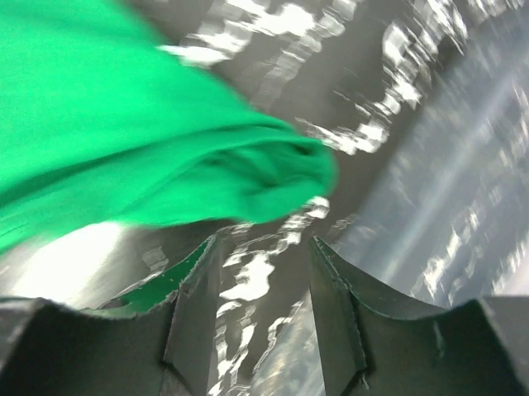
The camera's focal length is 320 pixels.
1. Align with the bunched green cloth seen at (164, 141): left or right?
Hmm, left.
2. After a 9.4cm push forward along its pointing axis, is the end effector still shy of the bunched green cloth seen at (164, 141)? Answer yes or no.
no
